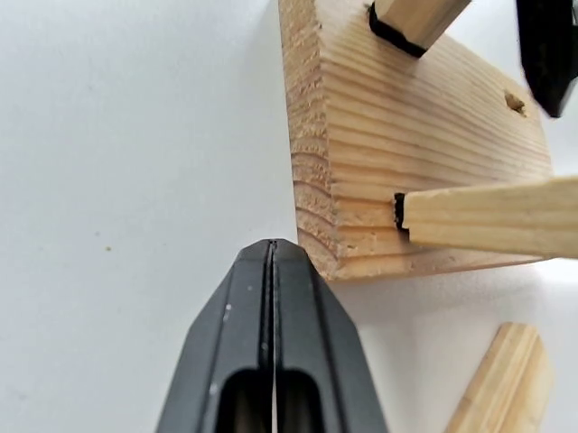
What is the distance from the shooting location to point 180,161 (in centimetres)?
9.8

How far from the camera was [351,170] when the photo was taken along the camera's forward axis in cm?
11.0

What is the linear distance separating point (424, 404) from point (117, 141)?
0.17m

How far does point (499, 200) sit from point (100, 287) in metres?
0.12

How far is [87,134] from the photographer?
8.7 cm

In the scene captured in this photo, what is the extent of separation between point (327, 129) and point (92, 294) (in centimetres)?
9.7

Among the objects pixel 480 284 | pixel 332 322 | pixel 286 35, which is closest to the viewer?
pixel 332 322

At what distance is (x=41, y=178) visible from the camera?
3.12 inches

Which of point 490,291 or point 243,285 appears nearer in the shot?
point 243,285

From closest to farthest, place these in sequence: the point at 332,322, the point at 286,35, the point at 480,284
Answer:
the point at 332,322 < the point at 286,35 < the point at 480,284

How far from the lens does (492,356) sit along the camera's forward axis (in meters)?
0.17

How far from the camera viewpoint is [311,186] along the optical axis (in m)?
0.11

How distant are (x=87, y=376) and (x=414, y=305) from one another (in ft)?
0.46

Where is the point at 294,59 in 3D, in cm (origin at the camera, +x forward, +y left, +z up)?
(12.1, -0.4, 7.6)

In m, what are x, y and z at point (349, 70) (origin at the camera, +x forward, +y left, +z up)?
(0.117, -0.027, 0.069)

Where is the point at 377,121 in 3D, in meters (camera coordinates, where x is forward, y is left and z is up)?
(0.122, -0.041, 0.050)

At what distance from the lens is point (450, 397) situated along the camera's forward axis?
14.8cm

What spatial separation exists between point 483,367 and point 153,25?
24.0 cm

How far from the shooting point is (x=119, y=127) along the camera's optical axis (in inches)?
3.58

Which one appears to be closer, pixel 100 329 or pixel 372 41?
pixel 100 329

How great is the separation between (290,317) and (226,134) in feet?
0.25

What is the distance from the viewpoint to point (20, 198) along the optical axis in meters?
0.08

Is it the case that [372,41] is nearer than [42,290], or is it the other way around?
[42,290]
